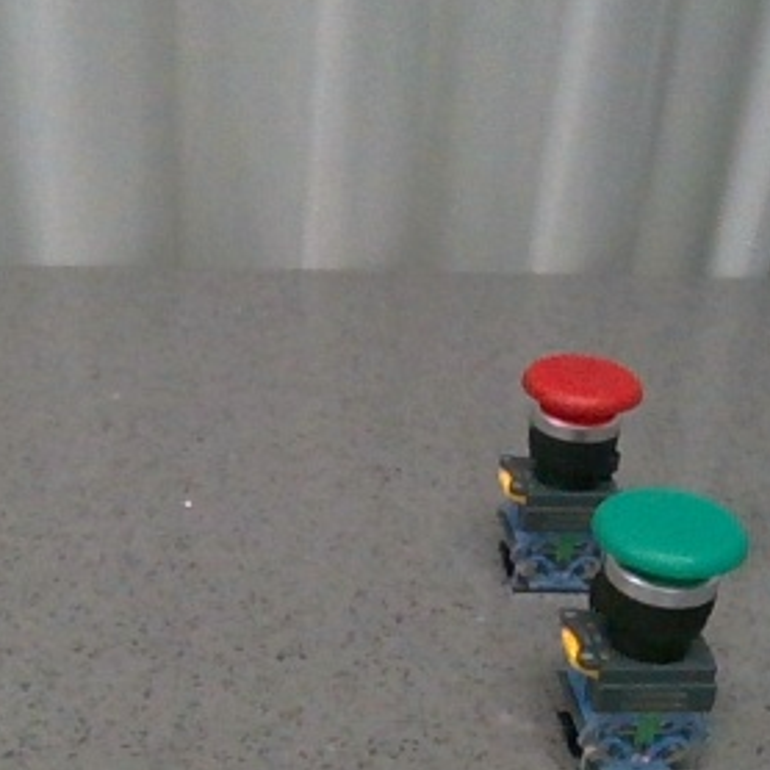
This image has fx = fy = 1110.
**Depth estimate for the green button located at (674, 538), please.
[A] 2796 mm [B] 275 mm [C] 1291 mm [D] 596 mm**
[B]

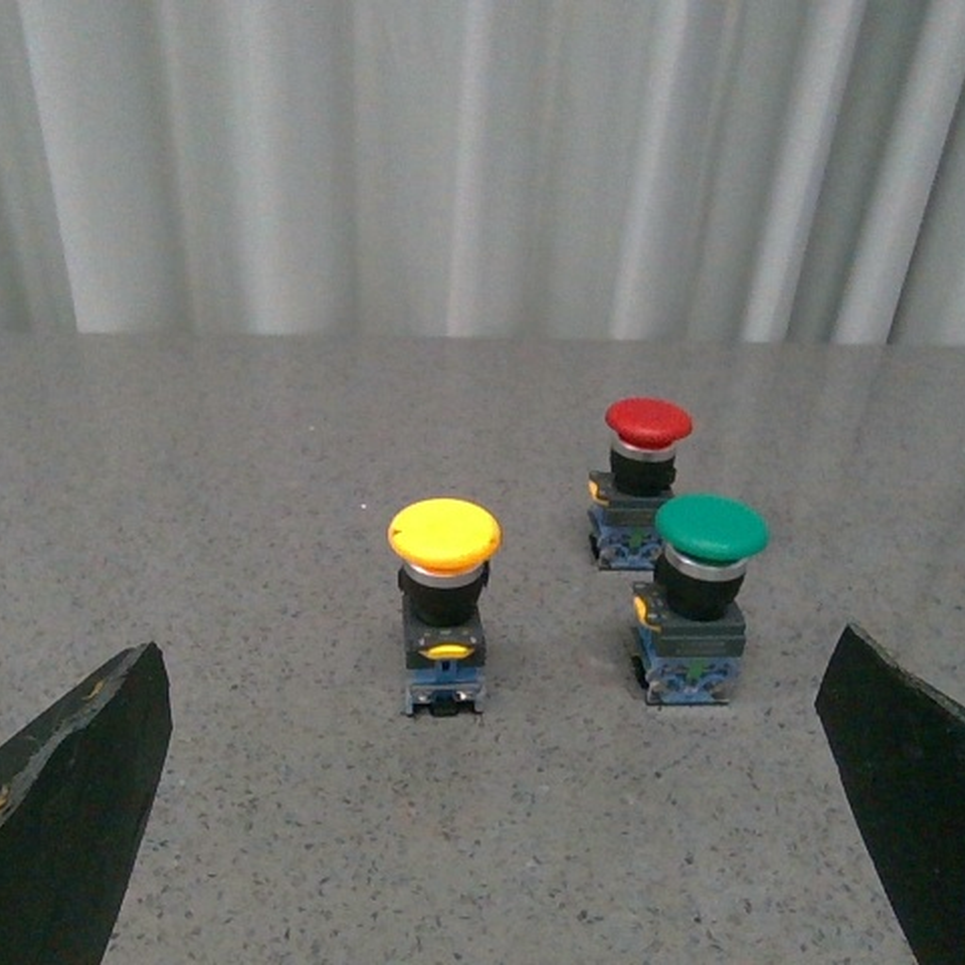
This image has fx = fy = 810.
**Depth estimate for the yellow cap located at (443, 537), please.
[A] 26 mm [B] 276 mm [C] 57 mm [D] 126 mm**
[B]

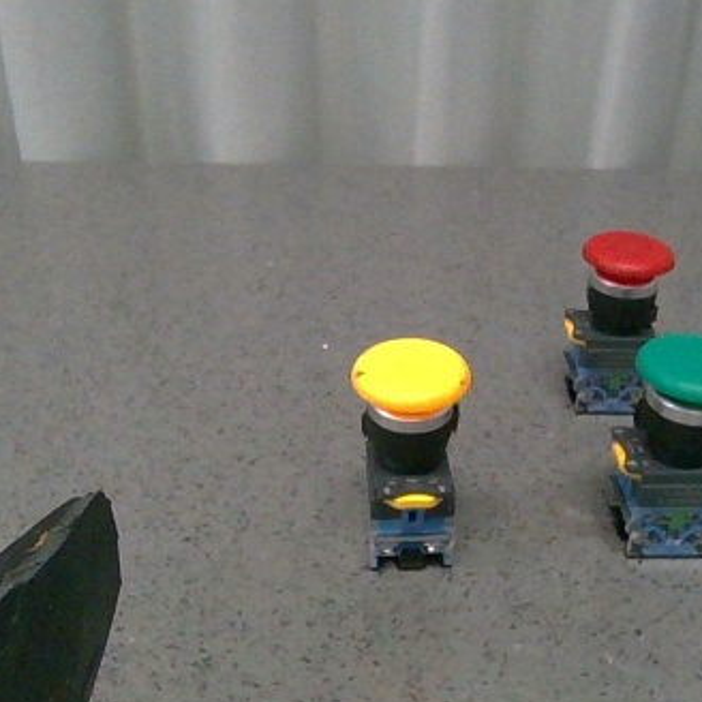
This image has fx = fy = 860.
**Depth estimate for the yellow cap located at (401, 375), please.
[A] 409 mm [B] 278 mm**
[B]

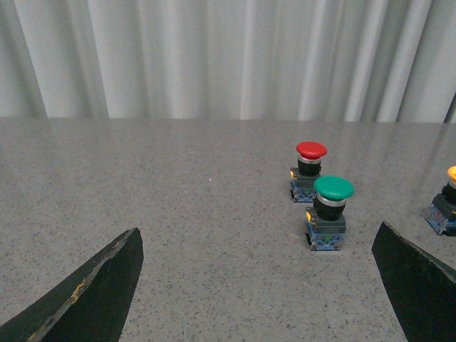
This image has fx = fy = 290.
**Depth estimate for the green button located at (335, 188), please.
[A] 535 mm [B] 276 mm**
[B]

